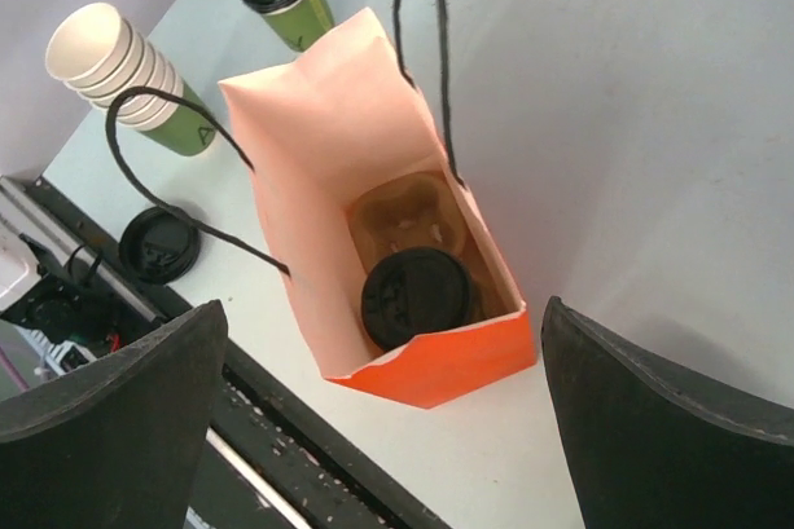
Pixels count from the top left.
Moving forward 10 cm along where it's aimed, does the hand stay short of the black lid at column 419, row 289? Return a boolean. true
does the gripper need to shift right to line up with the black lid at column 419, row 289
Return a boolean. true
